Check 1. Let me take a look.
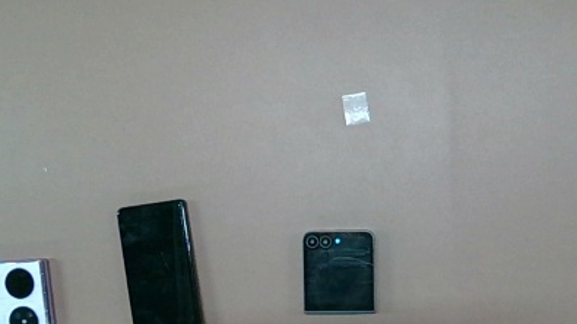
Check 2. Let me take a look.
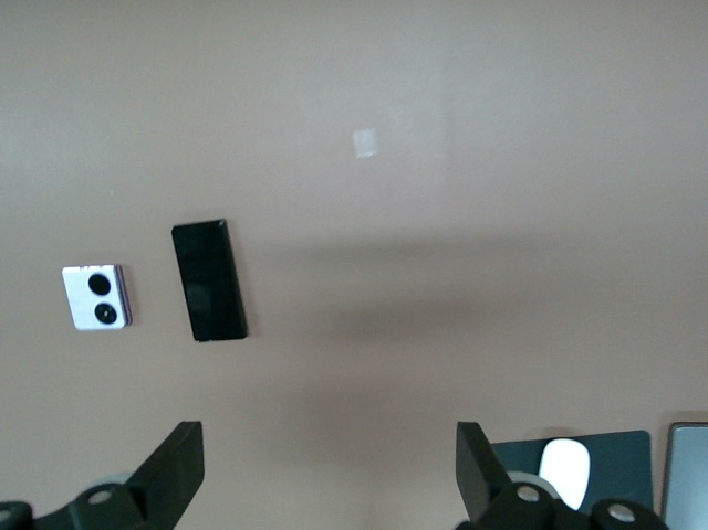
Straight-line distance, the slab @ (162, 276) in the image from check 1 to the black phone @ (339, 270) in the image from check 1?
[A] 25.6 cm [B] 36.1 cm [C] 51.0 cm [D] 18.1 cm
[D] 18.1 cm
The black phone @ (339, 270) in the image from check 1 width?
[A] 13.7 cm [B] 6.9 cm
[B] 6.9 cm
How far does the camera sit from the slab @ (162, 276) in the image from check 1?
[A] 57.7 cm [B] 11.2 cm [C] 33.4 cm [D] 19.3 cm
[A] 57.7 cm
